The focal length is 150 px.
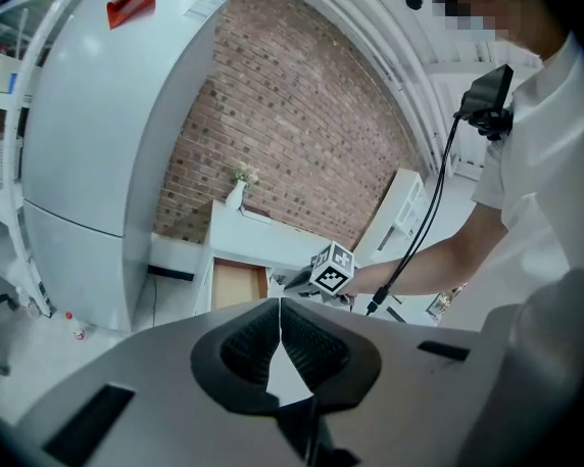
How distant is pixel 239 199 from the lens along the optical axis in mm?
1027

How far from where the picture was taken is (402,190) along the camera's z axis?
5.611 feet

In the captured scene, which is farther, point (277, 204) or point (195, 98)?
point (277, 204)

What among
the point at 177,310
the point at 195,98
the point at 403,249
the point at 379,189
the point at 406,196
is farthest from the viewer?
the point at 403,249

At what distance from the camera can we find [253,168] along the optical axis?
0.970 metres

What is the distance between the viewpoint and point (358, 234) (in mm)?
2093

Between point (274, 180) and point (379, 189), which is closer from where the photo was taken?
point (274, 180)

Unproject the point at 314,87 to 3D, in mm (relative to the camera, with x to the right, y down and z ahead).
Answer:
(204, -1176, 937)

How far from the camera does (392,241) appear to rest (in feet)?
7.833

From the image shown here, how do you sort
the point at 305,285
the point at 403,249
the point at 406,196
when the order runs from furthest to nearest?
the point at 403,249 → the point at 406,196 → the point at 305,285

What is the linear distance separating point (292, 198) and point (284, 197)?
0.083 metres

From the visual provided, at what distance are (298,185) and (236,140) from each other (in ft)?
2.079

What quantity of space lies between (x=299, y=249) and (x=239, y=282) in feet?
1.463

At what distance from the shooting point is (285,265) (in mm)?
792

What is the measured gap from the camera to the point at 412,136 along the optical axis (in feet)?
5.780

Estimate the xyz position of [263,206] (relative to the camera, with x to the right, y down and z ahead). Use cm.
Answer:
(-23.6, -22.4, 126.3)

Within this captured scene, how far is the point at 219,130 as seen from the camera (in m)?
0.832

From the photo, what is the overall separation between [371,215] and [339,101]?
4.863 feet

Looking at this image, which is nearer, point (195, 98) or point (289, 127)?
point (195, 98)

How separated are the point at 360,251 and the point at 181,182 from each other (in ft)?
6.993

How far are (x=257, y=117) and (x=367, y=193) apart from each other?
150.8cm

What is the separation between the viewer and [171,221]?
0.957 meters

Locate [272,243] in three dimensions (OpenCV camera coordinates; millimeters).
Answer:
(-116, 60, 893)
